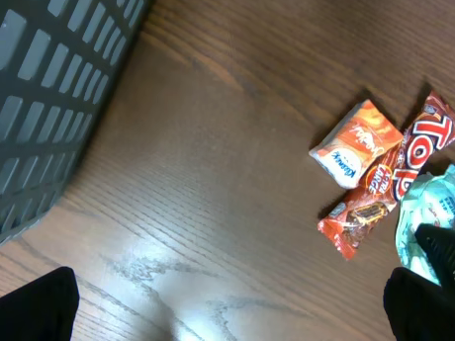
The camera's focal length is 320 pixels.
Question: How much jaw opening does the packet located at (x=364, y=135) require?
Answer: 4.8 cm

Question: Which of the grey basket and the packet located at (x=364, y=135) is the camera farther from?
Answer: the packet

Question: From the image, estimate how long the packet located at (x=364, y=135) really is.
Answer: 7.3 cm

